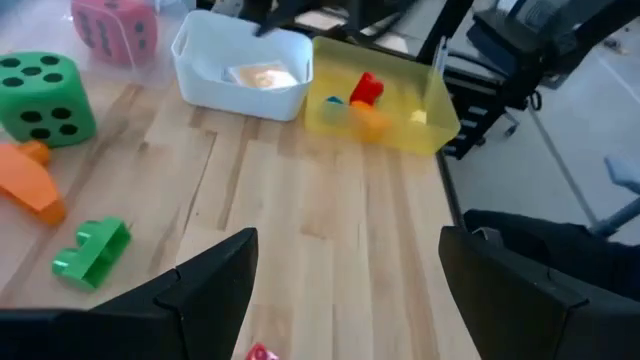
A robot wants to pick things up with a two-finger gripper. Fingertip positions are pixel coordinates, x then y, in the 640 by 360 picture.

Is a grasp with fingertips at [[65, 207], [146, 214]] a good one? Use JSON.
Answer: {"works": false, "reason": "misses"}

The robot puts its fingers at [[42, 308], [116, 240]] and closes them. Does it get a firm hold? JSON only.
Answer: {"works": false, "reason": "finger_hits_object"}

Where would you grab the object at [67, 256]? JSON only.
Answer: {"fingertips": [[65, 244], [123, 263]]}

